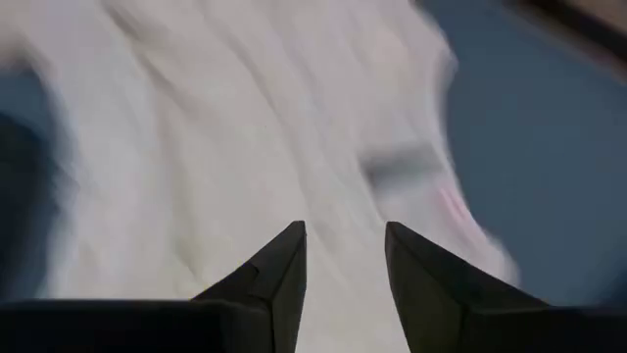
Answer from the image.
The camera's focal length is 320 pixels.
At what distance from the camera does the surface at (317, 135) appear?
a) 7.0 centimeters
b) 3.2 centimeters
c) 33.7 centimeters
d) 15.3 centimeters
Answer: c)
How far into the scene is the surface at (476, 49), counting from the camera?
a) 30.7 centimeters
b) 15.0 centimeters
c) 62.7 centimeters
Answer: a)
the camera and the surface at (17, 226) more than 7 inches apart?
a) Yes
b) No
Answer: a)
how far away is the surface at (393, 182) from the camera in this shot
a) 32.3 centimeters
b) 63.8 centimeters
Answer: a)
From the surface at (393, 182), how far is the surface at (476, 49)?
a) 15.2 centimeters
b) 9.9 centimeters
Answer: a)
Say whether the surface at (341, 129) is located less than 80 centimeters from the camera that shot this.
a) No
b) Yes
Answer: b)
